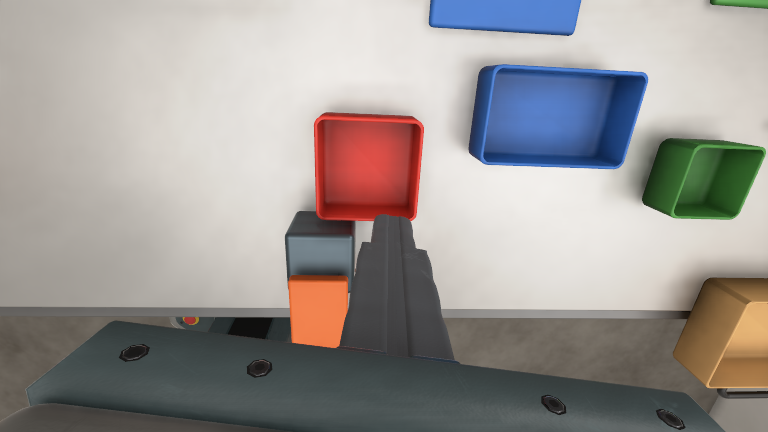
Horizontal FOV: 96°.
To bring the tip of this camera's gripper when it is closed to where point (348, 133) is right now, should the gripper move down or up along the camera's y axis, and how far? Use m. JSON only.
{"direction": "up", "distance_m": 0.087}

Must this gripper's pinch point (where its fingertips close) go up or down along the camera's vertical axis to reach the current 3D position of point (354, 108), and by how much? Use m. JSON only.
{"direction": "up", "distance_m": 0.108}

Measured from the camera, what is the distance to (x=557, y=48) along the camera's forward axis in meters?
0.306

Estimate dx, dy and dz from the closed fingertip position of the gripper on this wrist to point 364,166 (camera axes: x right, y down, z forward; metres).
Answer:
(-0.023, -0.058, 0.124)

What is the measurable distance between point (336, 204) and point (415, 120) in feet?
0.374

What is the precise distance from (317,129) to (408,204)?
4.55 inches

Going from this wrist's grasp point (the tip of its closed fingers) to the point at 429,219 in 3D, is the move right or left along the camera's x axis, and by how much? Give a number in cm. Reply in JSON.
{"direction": "right", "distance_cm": 4.3}

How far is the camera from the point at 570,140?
333 millimetres

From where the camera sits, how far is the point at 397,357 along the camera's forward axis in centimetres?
7.6

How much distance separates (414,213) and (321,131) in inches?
4.35

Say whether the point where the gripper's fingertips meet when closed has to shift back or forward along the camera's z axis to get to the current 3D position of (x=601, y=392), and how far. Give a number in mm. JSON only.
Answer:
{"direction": "back", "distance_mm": 134}

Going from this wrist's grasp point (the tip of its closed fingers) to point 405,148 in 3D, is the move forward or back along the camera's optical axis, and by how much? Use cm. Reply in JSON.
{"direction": "forward", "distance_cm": 12.0}

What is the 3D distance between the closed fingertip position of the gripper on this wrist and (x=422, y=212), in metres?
0.152

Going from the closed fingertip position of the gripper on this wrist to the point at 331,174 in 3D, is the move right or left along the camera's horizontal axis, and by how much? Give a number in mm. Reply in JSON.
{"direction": "left", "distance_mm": 54}

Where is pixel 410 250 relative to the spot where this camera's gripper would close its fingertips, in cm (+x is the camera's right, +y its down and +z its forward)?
(0.8, 0.5, -5.0)

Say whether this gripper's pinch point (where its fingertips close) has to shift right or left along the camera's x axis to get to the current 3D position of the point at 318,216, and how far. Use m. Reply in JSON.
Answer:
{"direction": "left", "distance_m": 0.062}

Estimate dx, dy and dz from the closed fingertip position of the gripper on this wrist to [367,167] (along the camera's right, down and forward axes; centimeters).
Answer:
(-2.0, -5.7, 12.4)

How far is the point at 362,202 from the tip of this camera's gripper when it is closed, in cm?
14.1

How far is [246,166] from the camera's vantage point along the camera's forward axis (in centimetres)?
32.9

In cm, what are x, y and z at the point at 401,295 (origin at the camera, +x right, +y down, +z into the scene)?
(0.6, 2.8, 12.1)
